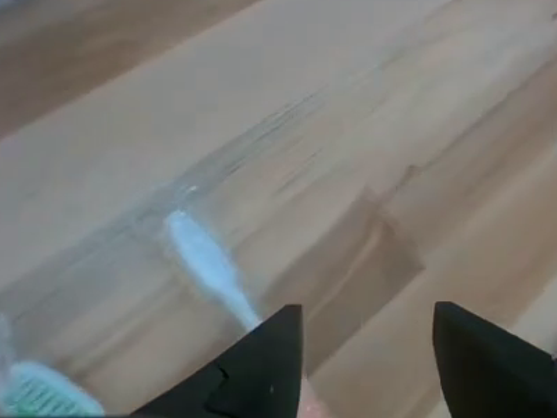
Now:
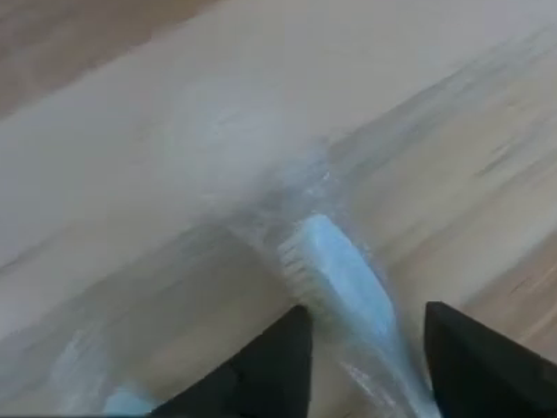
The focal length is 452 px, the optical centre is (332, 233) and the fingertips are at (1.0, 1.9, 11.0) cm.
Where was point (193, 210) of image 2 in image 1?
[93, 220]
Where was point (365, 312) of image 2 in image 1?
[219, 277]
